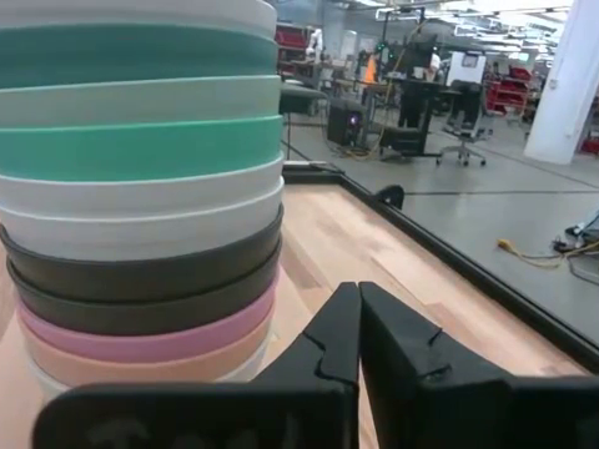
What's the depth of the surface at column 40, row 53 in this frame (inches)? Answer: 6.0
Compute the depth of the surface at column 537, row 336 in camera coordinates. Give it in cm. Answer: 41.4
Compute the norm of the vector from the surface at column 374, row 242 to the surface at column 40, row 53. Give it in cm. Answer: 49.4
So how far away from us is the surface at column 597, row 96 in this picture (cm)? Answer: 459.0
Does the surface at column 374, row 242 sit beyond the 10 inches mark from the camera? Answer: yep
